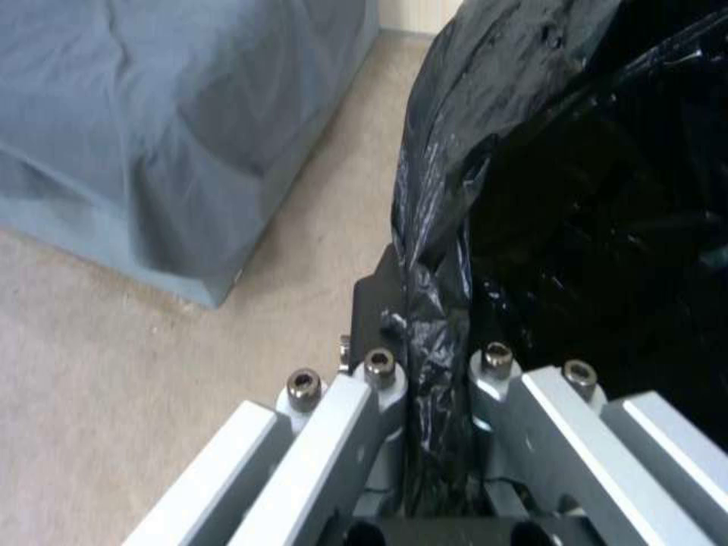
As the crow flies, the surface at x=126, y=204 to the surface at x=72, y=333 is 34.6 cm.
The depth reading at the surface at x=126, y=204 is 42.3 cm.
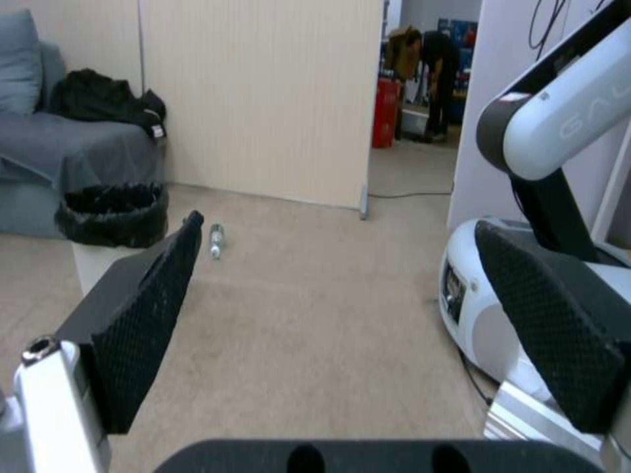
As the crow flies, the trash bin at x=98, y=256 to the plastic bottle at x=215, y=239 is 49.0 cm.
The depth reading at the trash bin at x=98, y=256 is 75.8 cm.
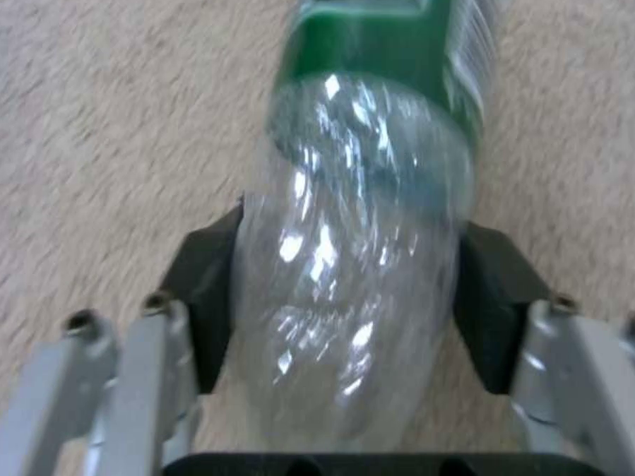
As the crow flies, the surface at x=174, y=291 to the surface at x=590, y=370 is 9.0 cm.
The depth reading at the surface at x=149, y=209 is 14.4 cm.
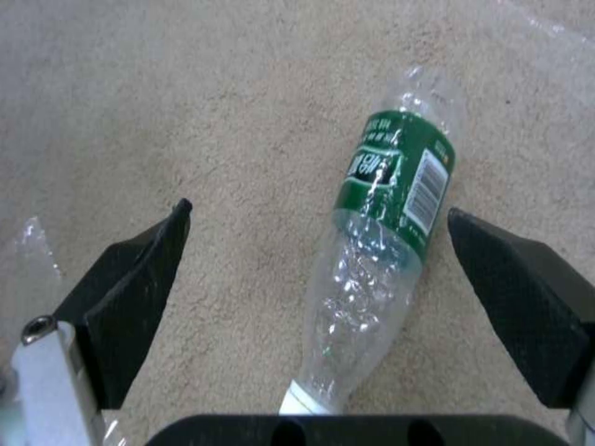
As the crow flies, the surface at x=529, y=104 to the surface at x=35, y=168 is 38.1 cm.
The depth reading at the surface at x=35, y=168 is 25.0 cm.
